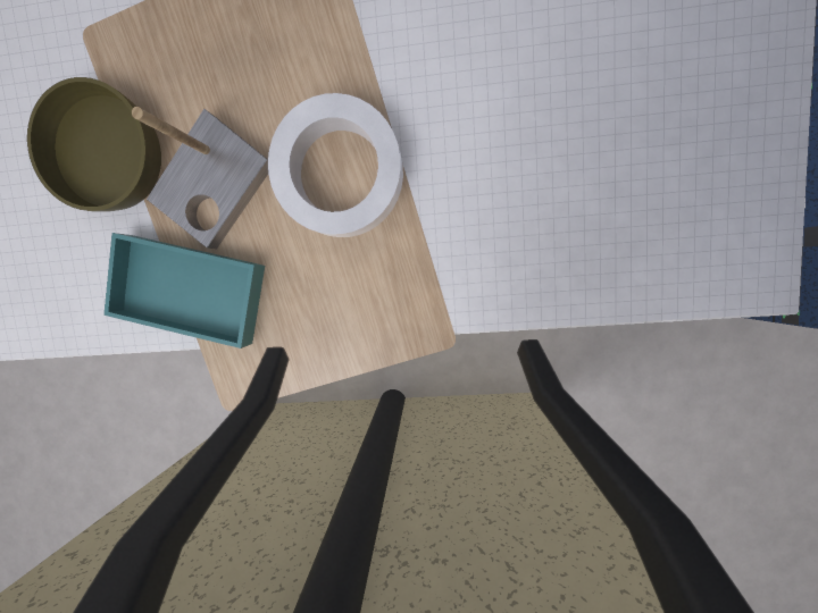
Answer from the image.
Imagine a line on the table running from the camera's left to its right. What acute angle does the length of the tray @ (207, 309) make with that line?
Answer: 13°
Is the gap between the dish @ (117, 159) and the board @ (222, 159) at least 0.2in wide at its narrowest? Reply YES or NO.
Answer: YES
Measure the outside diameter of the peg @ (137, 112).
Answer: 0.3in
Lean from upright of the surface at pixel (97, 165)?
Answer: 90°
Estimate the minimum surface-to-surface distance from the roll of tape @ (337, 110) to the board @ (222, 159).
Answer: 0.3in
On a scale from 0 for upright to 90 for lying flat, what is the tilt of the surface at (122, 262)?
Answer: 1°
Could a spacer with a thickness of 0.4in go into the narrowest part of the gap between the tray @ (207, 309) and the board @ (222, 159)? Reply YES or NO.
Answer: NO
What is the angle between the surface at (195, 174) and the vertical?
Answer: 90°
